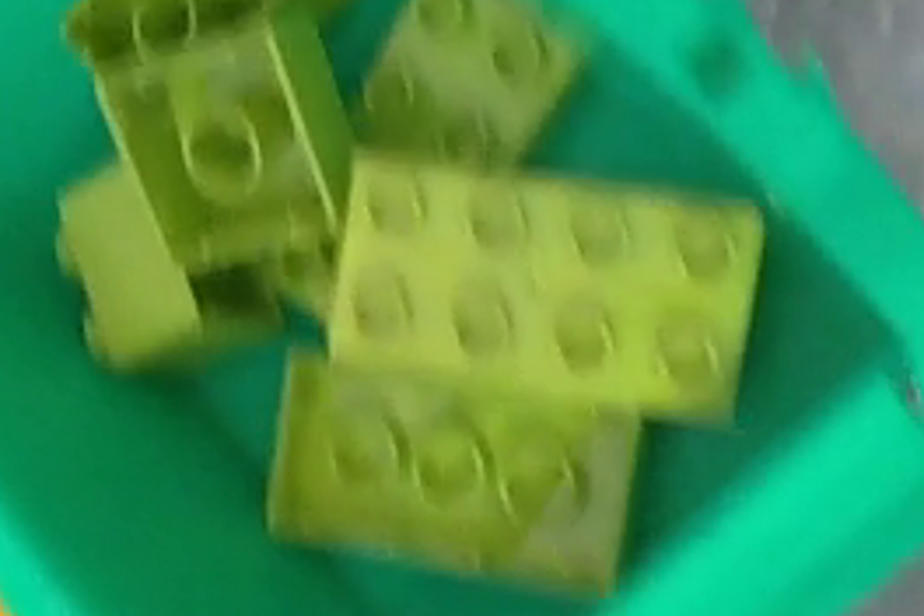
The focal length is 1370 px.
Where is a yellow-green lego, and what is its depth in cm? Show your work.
Position in the image: (435, 470)
Endpoints: (278, 443), (629, 508)
Span in the image = √((629 - 278)² + (508 - 443)²) = 357 px
Real span ≈ 6.3 cm
Depth = focal length × real span / span in the image = 1370 × 6.3 / 357 = 24.2 cm
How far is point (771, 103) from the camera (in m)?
0.149
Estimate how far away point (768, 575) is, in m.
0.188
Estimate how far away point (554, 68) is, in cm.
22.7
